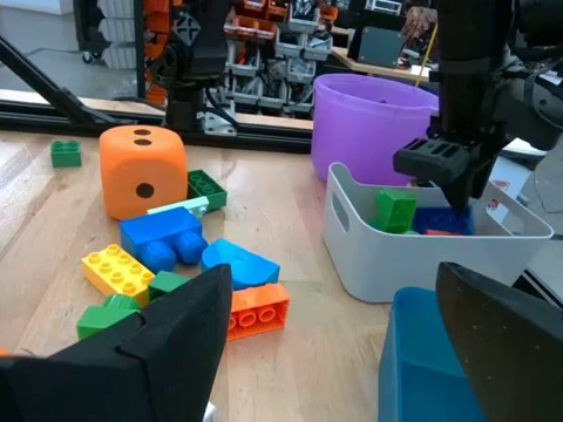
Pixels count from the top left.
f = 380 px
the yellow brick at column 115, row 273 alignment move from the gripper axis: 154 mm to the left, 95 mm down
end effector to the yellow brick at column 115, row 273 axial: 168 mm
